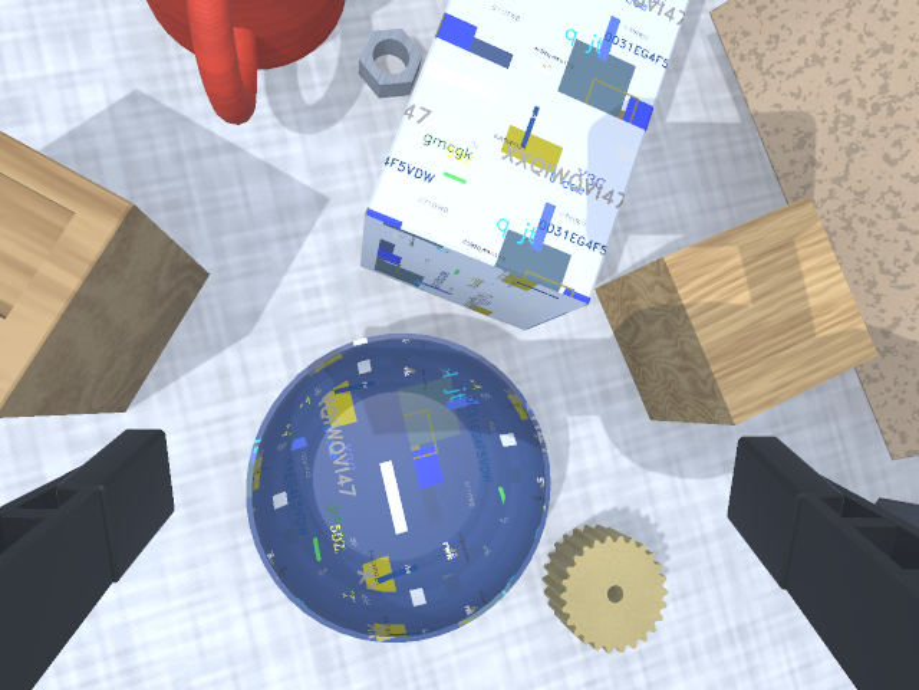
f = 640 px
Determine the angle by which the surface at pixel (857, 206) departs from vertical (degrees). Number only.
44
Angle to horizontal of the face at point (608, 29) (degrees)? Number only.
0
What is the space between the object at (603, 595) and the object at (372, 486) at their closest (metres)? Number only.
0.02
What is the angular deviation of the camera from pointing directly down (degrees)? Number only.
11
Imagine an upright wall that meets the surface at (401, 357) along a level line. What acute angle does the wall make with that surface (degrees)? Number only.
34
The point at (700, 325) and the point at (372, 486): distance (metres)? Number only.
0.11
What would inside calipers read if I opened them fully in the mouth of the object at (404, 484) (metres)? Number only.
0.09
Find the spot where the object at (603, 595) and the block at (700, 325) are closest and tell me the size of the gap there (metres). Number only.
0.04
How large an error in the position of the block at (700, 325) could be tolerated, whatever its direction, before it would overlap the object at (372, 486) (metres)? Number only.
0.05
